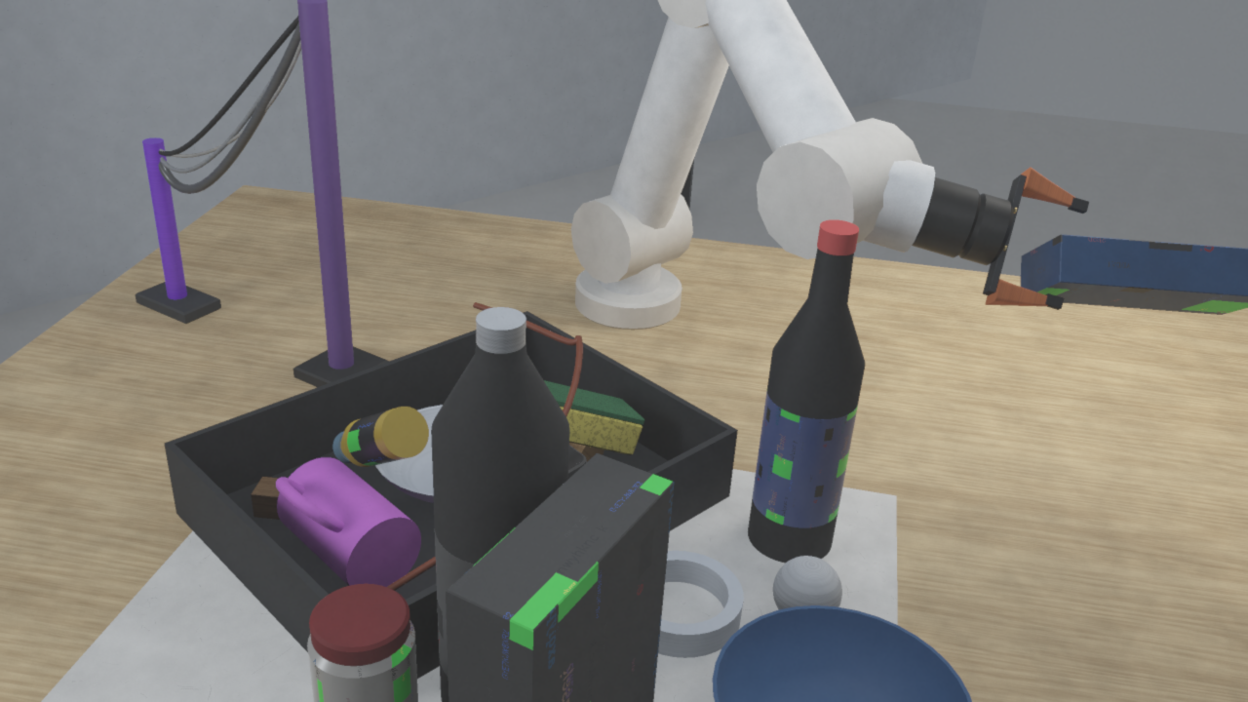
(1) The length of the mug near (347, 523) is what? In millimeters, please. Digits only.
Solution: 127
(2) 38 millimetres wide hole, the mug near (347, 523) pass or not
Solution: No.
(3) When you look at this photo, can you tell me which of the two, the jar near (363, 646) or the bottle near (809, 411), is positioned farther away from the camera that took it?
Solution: bottle
